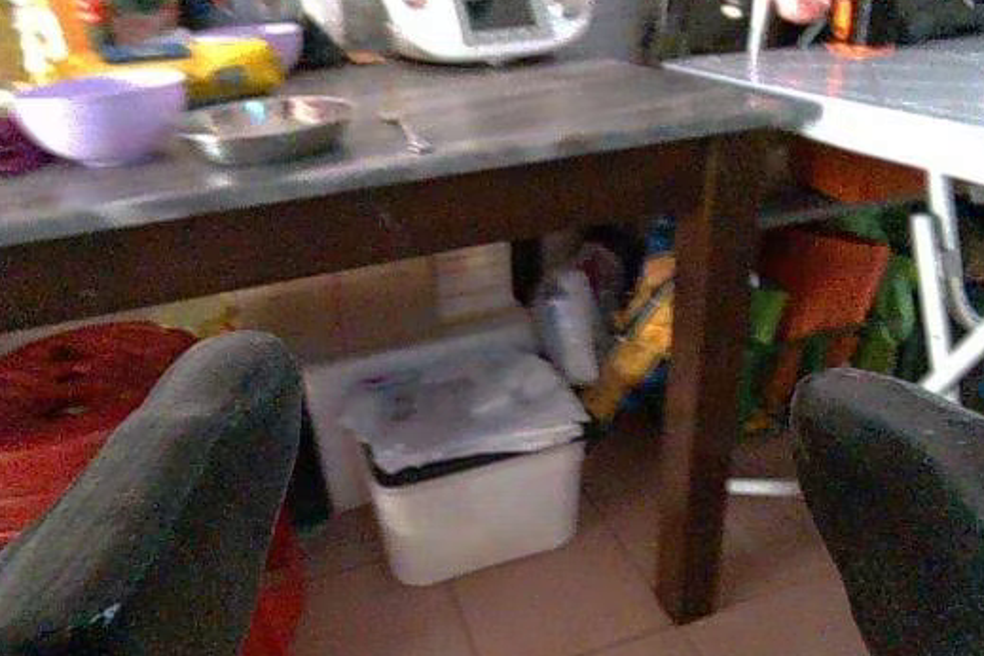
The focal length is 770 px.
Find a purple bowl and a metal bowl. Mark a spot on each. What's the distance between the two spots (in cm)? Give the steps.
Purple bowl: pixel (99, 120), depth ≈ 61.4 cm
Metal bowl: pixel (237, 143), depth ≈ 59.0 cm
Offset in the image plane ≈ 12.2 cm
Depth offset = 61.4 - 59.0 = 2.4 cm
Distance = √(offset in the image plane² + depth offset²) = √(12.2² + 2.4²) = 12.4 cm
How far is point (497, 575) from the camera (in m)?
1.159
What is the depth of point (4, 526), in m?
0.789
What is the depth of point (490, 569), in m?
1.170
